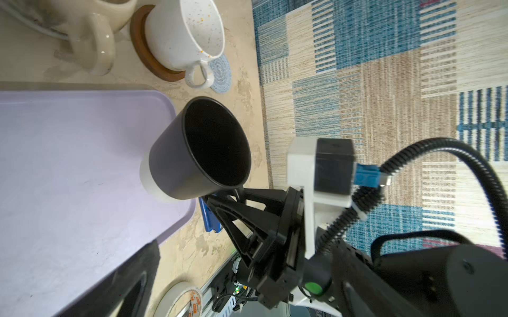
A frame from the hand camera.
Q: Report the speckled white ceramic mug near (184,28)'s offset above or below the gripper's aim line in the end effector's frame.
A: up: 12.0 centimeters
Q: Report the dark brown coaster near (168,75)'s offset above or below the gripper's aim line in the end effector's frame.
A: up: 6.2 centimeters
Q: Report the grey-blue coaster near (219,65)'s offset above or below the gripper's aim line in the end effector's frame.
A: up: 7.2 centimeters
